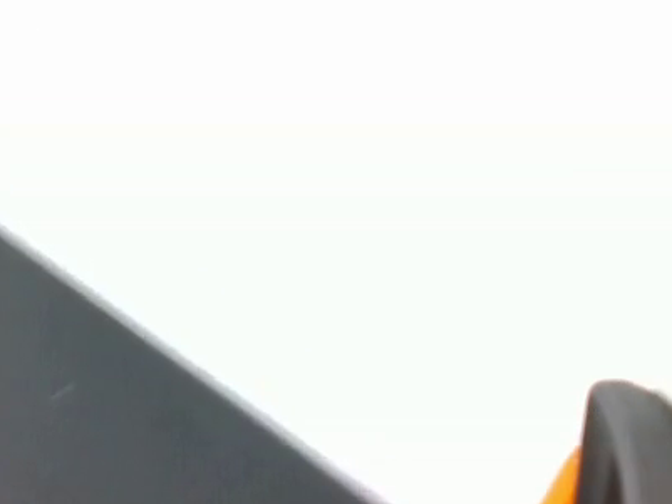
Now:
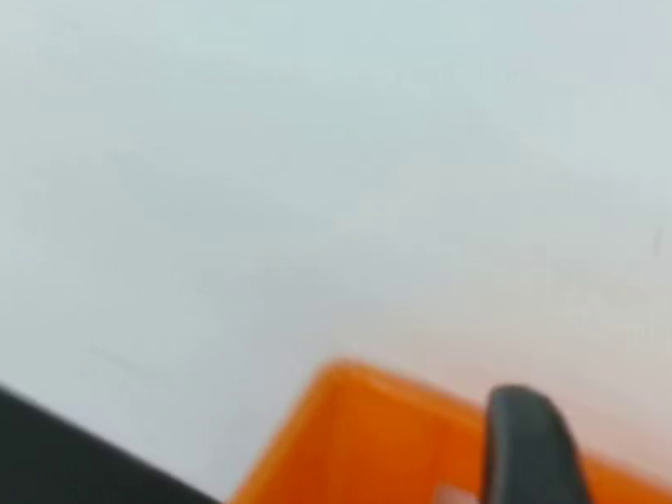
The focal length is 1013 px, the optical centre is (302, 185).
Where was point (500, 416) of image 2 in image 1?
on the gripper
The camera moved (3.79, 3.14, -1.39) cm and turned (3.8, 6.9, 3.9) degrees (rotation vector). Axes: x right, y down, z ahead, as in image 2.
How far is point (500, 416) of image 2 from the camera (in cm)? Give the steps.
Same point in image 1: it moves with the camera, so can't triangulate
Depth: about 10.6 cm
